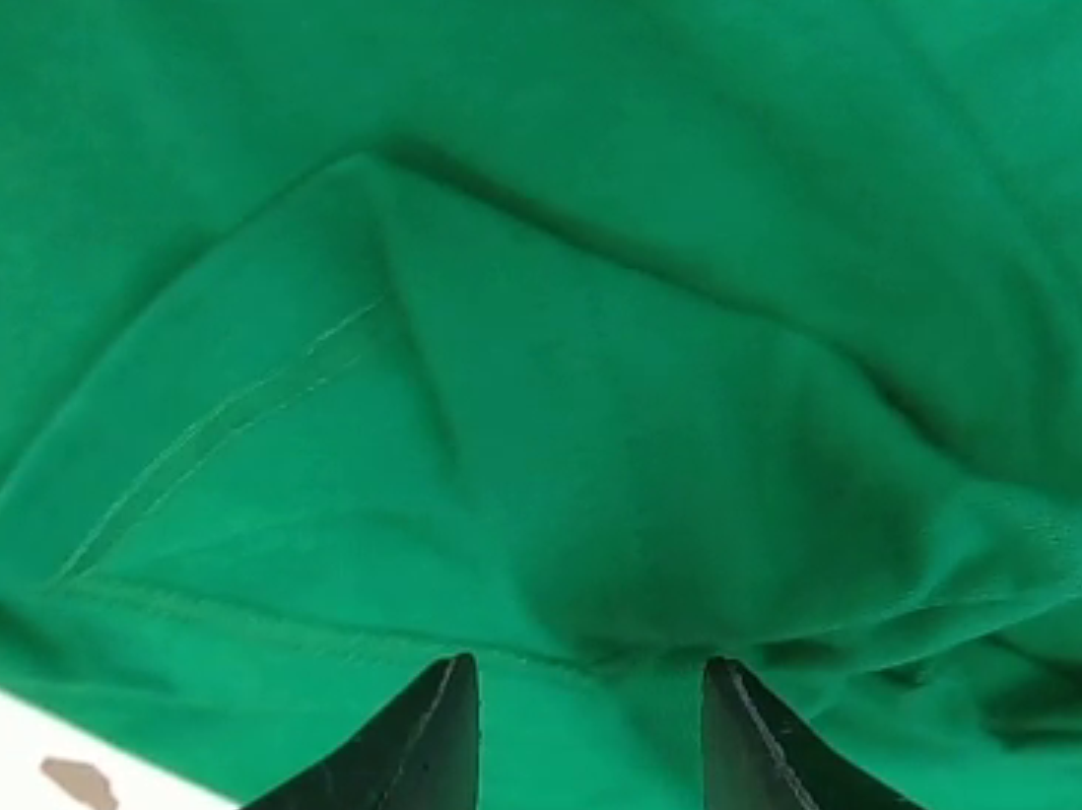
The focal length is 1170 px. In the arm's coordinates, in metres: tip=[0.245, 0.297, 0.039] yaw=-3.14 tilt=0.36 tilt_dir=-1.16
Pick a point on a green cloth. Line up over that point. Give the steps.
Green cloth: at (229, 270)
Going straight down, the gripper lands at: (607, 606)
Error right in the image ≈ -0.048 m
Error up in the image ≈ 0.046 m
Image right, in the arm's axes = (cos(yaw), sin(yaw)) = (cos(-3.14), sin(-3.14)) = (-1.000, -0.002)
Image up, in the arm's axes = (-sin(yaw), cos(yaw)) = (0.002, -1.000)
Move = error right × image right + error up × image up = -0.048 × (-1.000, -0.002) + 0.046 × (0.002, -1.000) = (0.048, -0.046) m
Target = tip + move = (0.245, 0.297) + (0.048, -0.046) = (0.293, 0.251) m
Distance to move = √(0.048² + (-0.046)²) = 0.066 m
Lined up before moving (within 0.02 m)? 0.066 ≥ 0.02, so no
